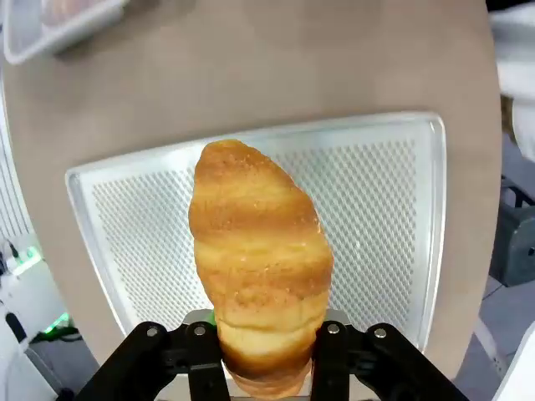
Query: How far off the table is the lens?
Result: approximately 28 cm
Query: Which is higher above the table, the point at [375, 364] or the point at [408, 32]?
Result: the point at [375, 364]
